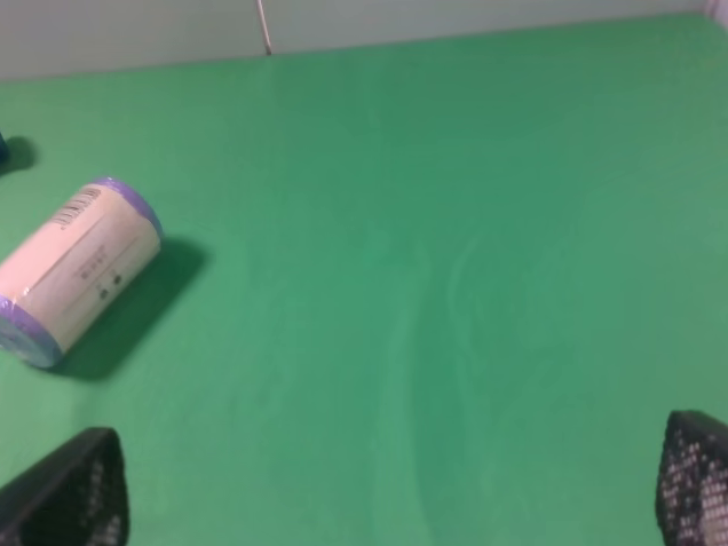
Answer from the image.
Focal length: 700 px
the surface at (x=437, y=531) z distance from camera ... 0.348m
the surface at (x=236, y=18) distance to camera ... 0.618m
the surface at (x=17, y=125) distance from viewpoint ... 0.597m
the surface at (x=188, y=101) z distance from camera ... 0.606m
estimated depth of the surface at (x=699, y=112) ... 0.554m
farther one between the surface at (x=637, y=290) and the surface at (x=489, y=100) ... the surface at (x=489, y=100)
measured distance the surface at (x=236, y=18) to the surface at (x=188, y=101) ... 0.086m
